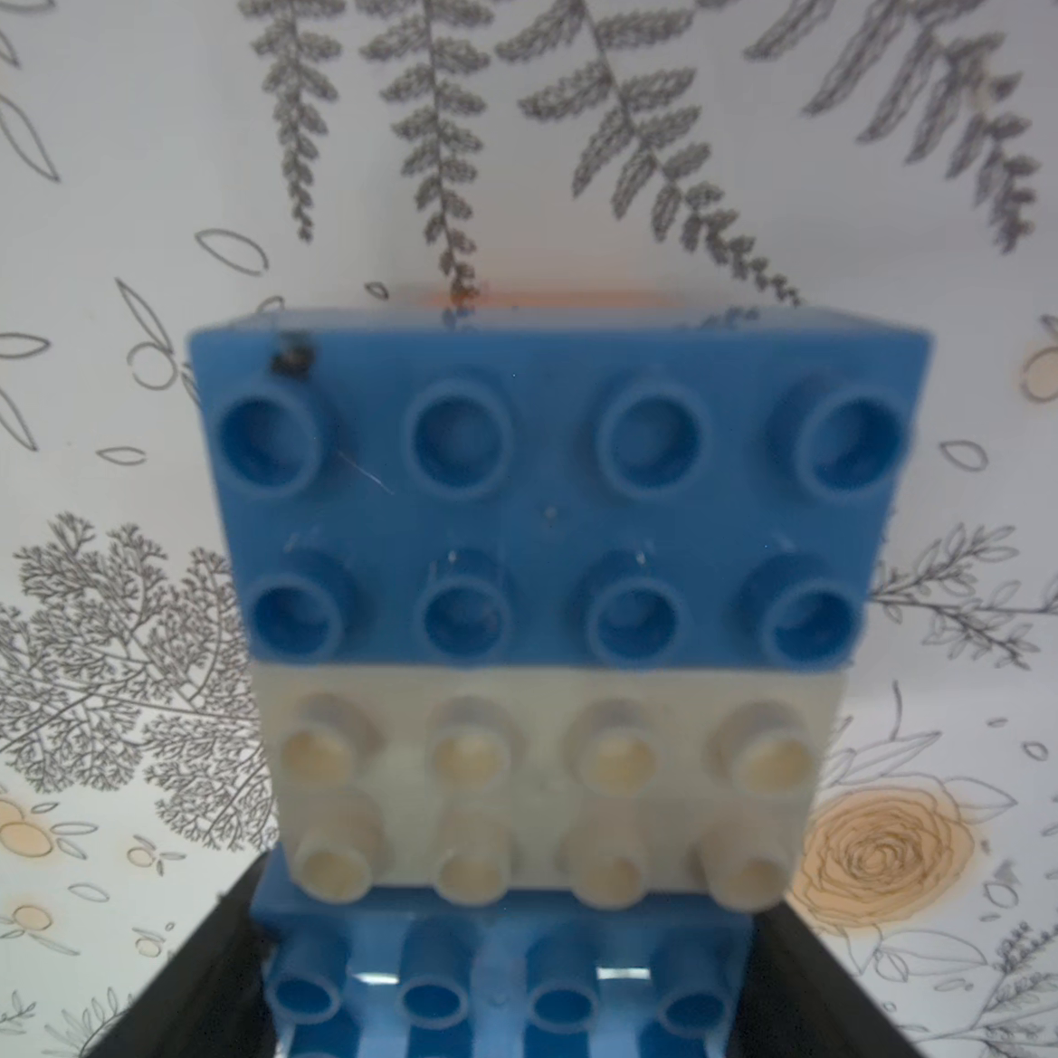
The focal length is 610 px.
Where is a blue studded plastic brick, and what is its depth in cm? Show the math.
Pixel: (515, 1011)
Edges: (271, 959), (733, 1011)
Size in pixels = sqrt((733 - 271)^2 + (1011 - 959)^2) = 465 px
Actual size: about 5.9 cm
Depth = focal length * actual size / size in pixels = 610 * 5.9 / 465 = 7.7 cm
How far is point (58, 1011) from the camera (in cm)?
15.3
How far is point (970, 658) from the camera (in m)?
0.106
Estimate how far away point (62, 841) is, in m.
0.129
